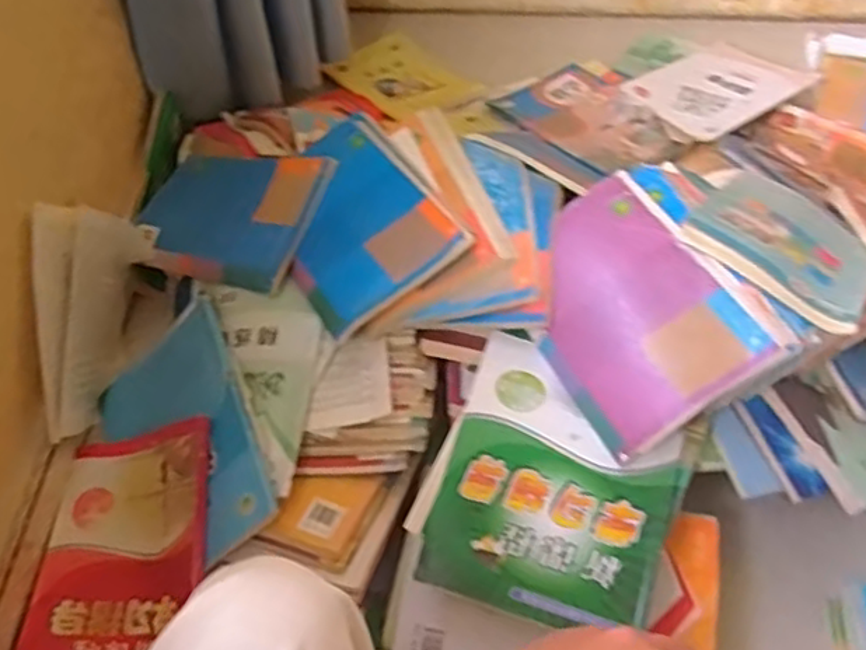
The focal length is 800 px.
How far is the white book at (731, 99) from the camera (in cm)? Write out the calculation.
Opposite edges: (623, 89), (816, 75)
Real span ≈ 30.2 cm
Span in pixels = sqrt((816 - 623)^2 + (89 - 75)^2) = 194 px
Distance = focal length * real span / span in pixels = 800 * 30.2 / 194 = 124.5 cm
